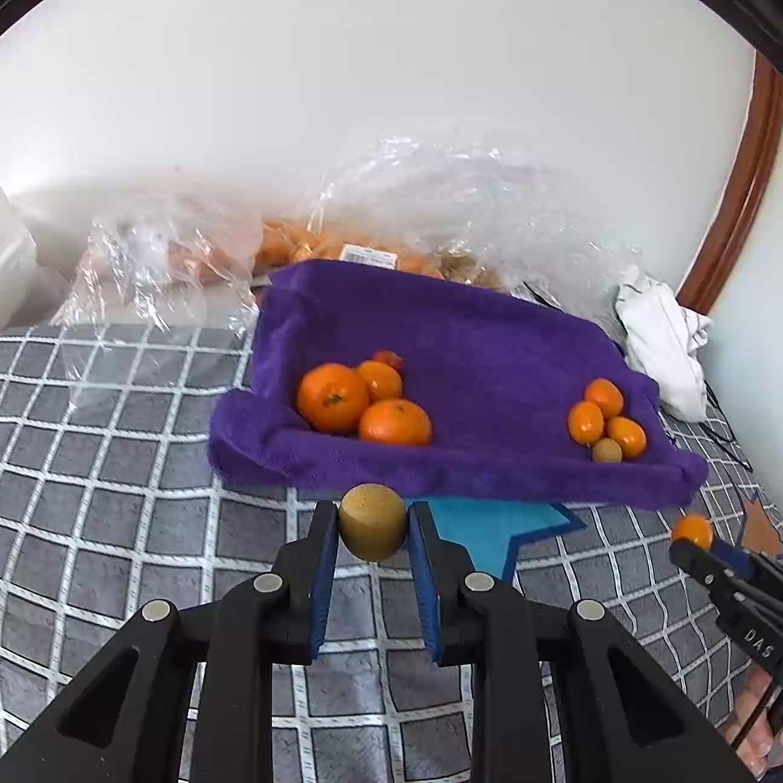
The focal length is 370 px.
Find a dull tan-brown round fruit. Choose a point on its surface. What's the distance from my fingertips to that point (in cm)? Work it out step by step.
Where the fingertips would meet: at (370, 514), depth ≈ 13.1 cm
Dull tan-brown round fruit: at (371, 520), depth ≈ 10.9 cm
Forward = object depth − fingertip depth = 10.9 − 13.1 = -2.2 cm
Right of the fingertips ≈ 0.0 cm
Down from the fingertips ≈ -0.4 cm
Straight-line distance = √(forward² + right² + down²) = √((-2.2)² + 0.0² + (-0.4)²) = 2.2 cm
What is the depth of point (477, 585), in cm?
7.3
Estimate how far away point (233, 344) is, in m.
0.263
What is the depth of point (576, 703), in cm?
4.4
